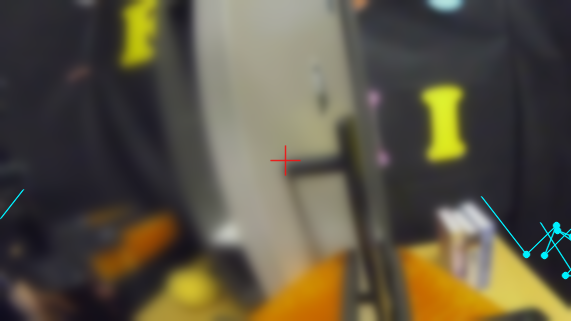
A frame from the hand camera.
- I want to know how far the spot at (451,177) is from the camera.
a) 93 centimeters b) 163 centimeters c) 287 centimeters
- a
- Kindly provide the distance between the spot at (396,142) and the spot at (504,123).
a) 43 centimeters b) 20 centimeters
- a
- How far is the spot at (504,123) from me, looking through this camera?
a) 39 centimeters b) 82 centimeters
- b
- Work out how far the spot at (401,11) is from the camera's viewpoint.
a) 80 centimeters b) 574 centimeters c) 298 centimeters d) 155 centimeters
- a
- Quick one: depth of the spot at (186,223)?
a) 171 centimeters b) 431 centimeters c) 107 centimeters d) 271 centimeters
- c
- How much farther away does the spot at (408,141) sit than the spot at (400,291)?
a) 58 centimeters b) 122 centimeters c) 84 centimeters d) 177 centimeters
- c
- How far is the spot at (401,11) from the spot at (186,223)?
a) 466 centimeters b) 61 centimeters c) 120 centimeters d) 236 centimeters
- c
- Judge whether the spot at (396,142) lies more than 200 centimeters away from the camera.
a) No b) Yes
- a
